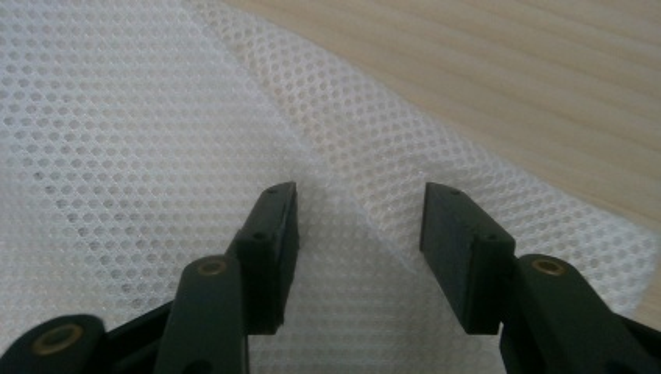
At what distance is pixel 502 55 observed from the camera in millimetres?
135

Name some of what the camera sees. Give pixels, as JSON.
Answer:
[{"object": "mesh cloth", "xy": [141, 141]}]

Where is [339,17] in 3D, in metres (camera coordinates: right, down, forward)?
(0.004, -0.068, 0.137)

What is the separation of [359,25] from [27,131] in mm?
135

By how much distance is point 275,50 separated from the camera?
135 millimetres

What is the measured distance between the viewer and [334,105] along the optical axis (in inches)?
5.16

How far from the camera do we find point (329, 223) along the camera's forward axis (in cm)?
10.2

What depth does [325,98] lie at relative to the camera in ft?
0.432

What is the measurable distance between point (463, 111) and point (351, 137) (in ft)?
0.149

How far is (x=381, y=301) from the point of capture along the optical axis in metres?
0.097

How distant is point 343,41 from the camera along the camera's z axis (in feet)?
0.444

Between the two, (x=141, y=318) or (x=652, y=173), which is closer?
(x=141, y=318)

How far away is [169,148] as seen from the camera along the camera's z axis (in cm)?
12.8

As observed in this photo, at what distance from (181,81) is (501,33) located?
0.130 meters

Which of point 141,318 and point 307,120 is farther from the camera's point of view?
point 307,120

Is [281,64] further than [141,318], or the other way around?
[281,64]

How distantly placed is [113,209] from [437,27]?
143 mm

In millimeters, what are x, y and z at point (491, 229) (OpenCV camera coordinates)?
(35, 9, 72)
